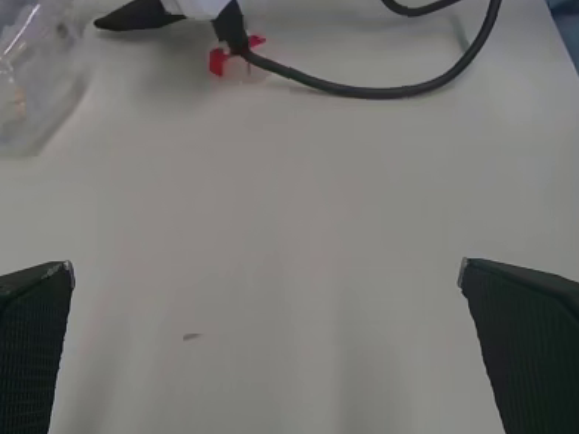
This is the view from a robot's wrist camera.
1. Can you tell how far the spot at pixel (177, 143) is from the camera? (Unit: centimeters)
Approx. 29.1 cm.
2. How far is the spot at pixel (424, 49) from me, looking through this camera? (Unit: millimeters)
Approx. 361 mm.
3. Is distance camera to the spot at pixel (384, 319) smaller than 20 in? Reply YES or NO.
YES.
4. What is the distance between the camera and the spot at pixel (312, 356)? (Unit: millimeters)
Approx. 202 mm.
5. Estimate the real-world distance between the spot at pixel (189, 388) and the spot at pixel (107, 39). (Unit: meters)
Approx. 0.264 m.
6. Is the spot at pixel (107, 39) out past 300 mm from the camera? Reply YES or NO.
YES.
